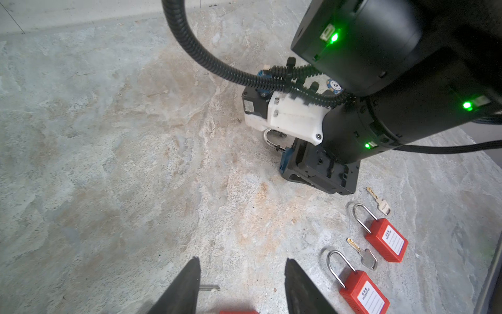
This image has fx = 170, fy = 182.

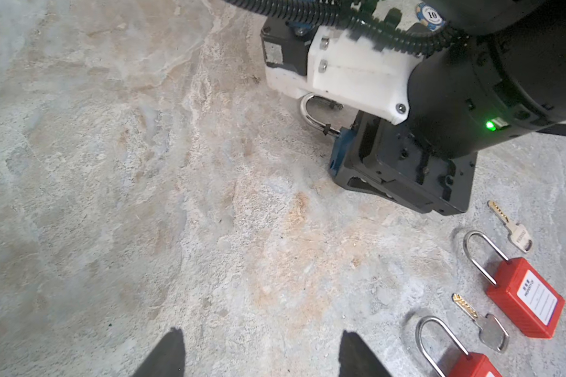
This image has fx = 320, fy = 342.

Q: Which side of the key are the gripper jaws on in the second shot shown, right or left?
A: Left.
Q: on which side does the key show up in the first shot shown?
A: Right.
